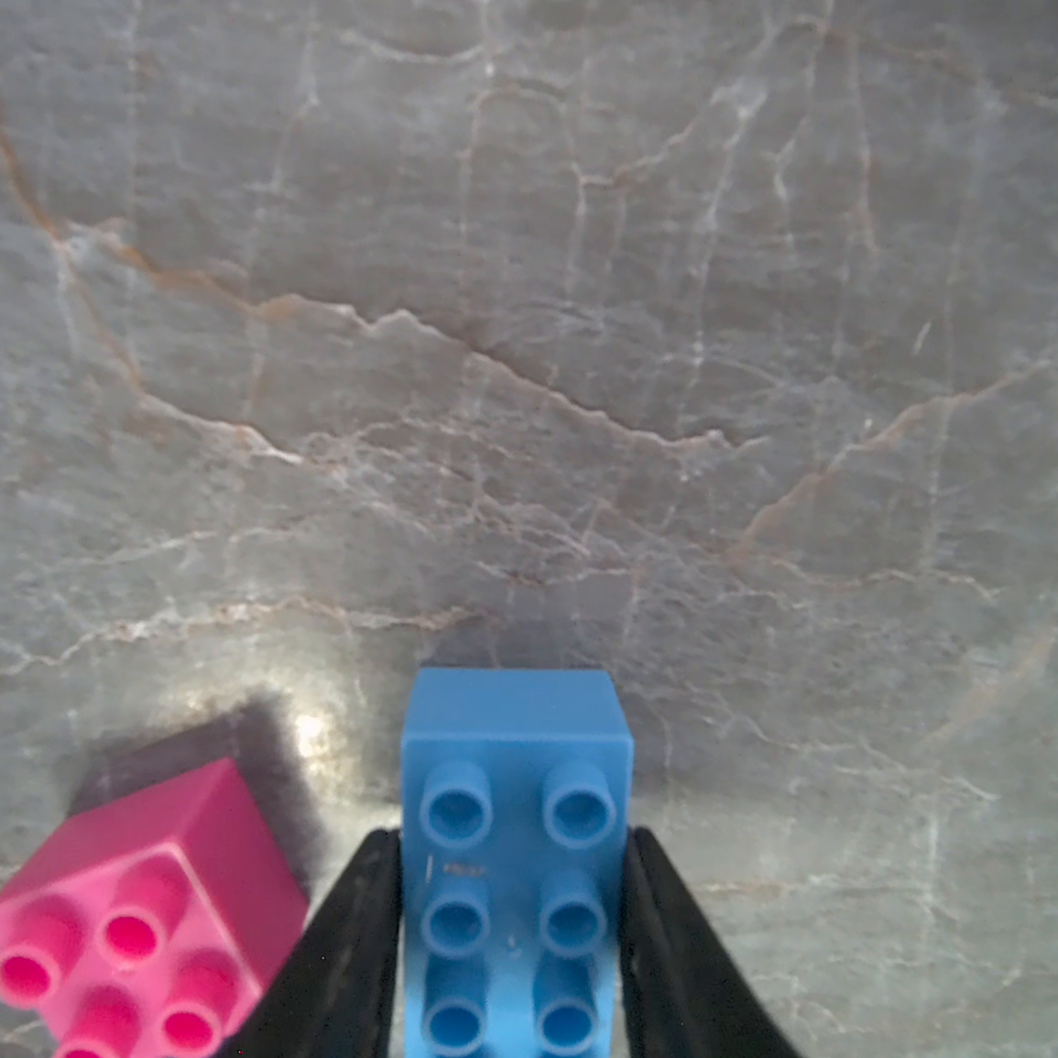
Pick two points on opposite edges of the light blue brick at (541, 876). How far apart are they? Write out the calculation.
Physical size ≈ 3.0 cm
Edge pixels: (404, 876), (620, 876)
Size in the image = 620 − 404 = 216 px
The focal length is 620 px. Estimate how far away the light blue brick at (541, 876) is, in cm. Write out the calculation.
Depth = focal length × physical size ÷ size in the image = 620 × 3.0 ÷ 216 = 8.6 cm
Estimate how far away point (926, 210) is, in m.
0.086
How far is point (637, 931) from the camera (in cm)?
8.1
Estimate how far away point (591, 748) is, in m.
0.083
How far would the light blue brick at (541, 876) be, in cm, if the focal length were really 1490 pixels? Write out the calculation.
Depth = focal length × physical size ÷ size in the image = 1490 × 3.0 ÷ 216 = 20.7 cm
